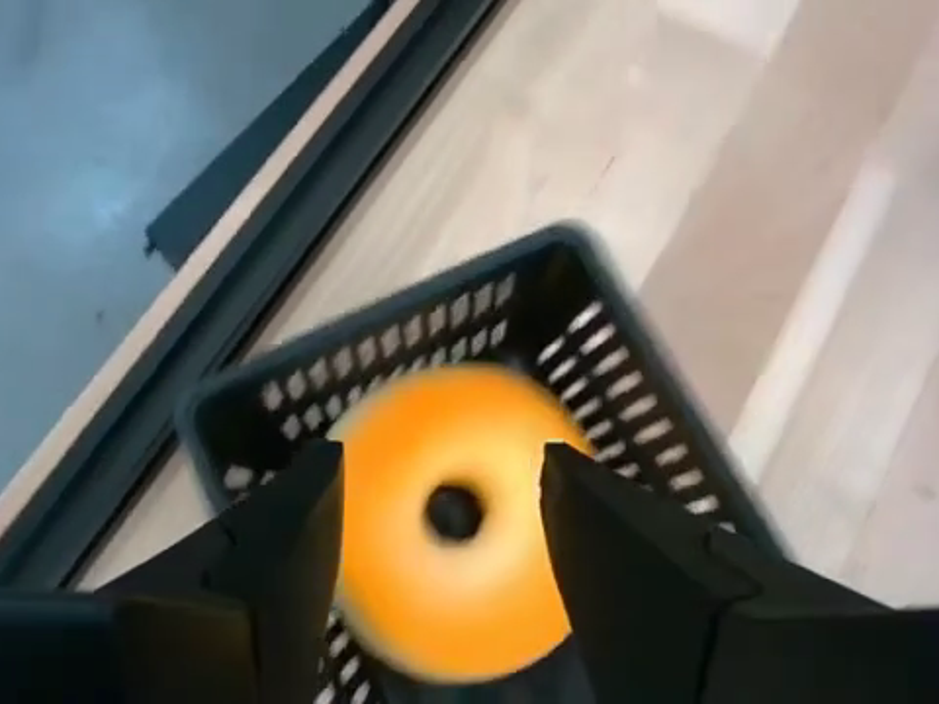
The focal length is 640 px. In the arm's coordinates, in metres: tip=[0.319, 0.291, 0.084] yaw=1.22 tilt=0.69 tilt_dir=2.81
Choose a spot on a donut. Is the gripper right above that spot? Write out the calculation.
Donut: pixel (447, 589)
Going straight down, the gripper lands at: (429, 499)
Gap right in the image ≈ 0.003 m
Gap up in the image ≈ -0.020 m
Image right, in the arm's axes = (cos(yaw), sin(yaw)) = (cos(1.22), sin(1.22)) = (0.344, 0.939)
Image up, in the arm's axes = (-sin(yaw), cos(yaw)) = (-0.939, 0.344)
Move = gap right × image right + gap up × image up = 0.003 × (0.344, 0.939) + (-0.020) × (-0.939, 0.344) = (0.020, -0.004) m
New position = tip + move = (0.319, 0.291) + (0.020, -0.004) = (0.339, 0.287) m
Distance to move = √(0.020² + (-0.004)²) = 0.02040 m
Lined up (within 0.02 m)? 0.02040 ≥ 0.02, so no
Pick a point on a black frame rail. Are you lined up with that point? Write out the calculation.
Black frame rail: pixel (47, 546)
Going straight down, the gripper lands at: (429, 499)
Gap right in the image ≈ -0.111 m
Gap up in the image ≈ -0.009 m
Image right, in the arm's axes = (cos(yaw), sin(yaw)) = (cos(1.22), sin(1.22)) = (0.344, 0.939)
Image up, in the arm's axes = (-sin(yaw), cos(yaw)) = (-0.939, 0.344)
Move = gap right × image right + gap up × image up = -0.111 × (0.344, 0.939) + (-0.009) × (-0.939, 0.344) = (-0.030, -0.107) m
New position = tip + move = (0.319, 0.291) + (-0.030, -0.107) = (0.289, 0.184) m
Distance to move = √((-0.030)² + (-0.107)²) = 0.111 m
Lined up (within 0.02 m)? 0.111 ≥ 0.02, so no
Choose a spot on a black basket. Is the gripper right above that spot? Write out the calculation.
Black basket: pixel (525, 309)
Going straight down, the gripper lands at: (429, 499)
Gap right in the image ≈ 0.031 m
Gap up in the image ≈ 0.057 m
Image right, in the arm's axes = (cos(yaw), sin(yaw)) = (cos(1.22), sin(1.22)) = (0.344, 0.939)
Image up, in the arm's axes = (-sin(yaw), cos(yaw)) = (-0.939, 0.344)
Move = gap right × image right + gap up × image up = 0.031 × (0.344, 0.939) + 0.057 × (-0.939, 0.344) = (-0.043, 0.049) m
New position = tip + move = (0.319, 0.291) + (-0.043, 0.049) = (0.276, 0.340) m
Distance to move = √((-0.043)² + 0.049²) = 0.065 m
Lined up (within 0.02 m)? 0.065 ≥ 0.02, so no
